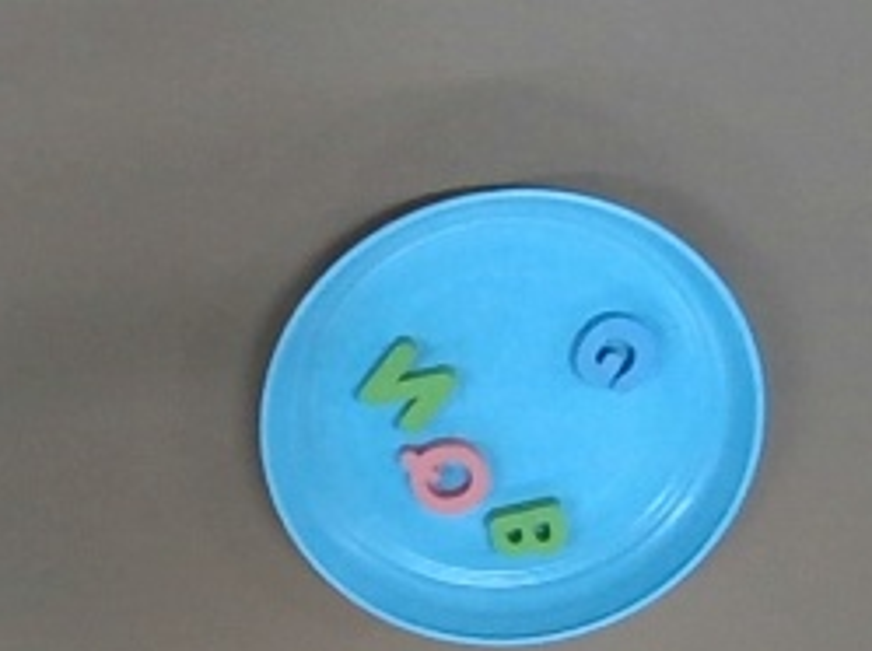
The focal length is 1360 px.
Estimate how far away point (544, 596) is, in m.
0.580
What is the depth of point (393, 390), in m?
0.547
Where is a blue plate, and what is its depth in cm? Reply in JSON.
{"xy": [516, 397], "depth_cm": 55.4}
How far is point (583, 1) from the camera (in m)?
0.497
